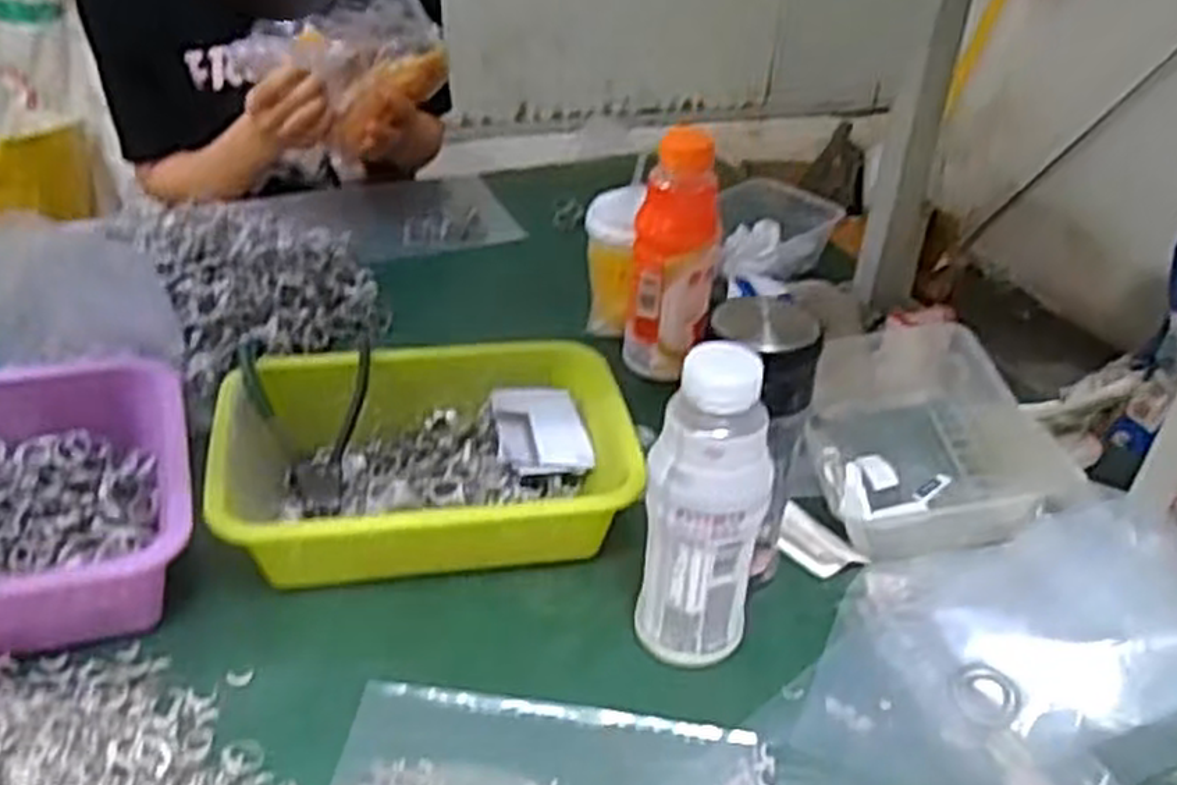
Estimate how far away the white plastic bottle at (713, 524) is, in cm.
56.6
